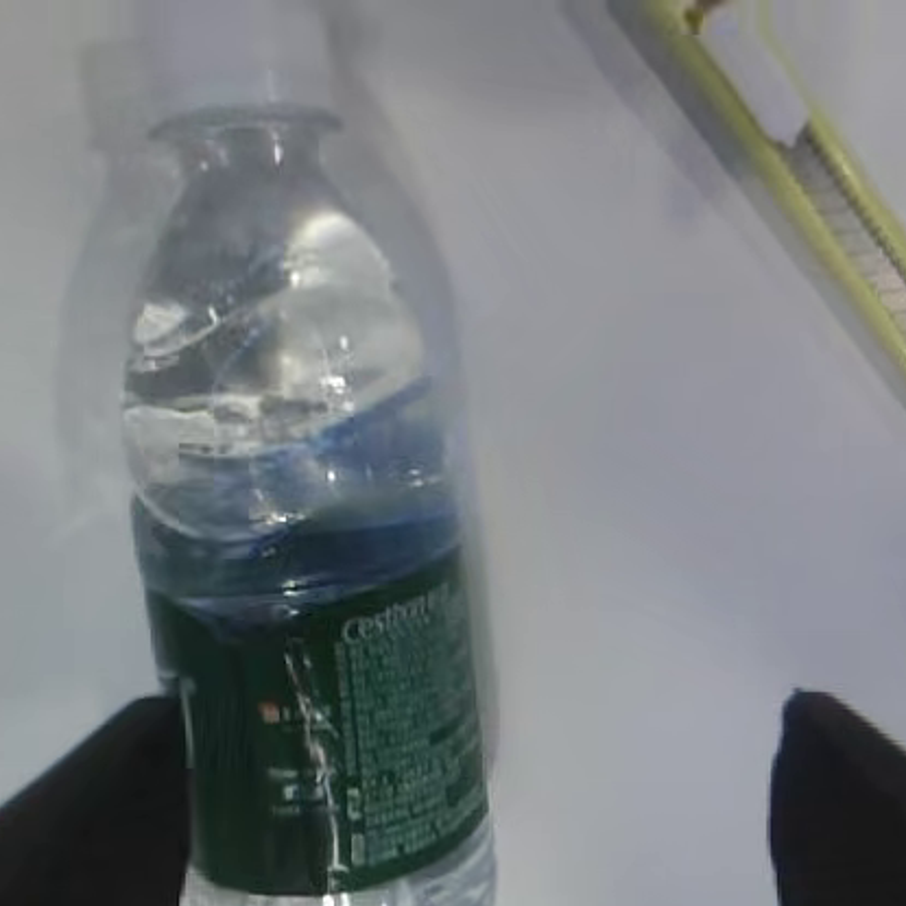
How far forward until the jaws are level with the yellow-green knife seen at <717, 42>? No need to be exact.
0.12 meters
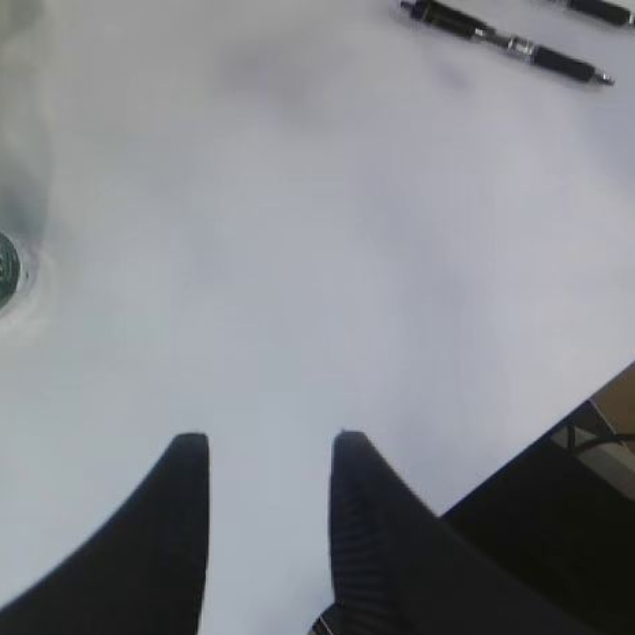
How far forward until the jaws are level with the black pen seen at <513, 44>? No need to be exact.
0.37 meters
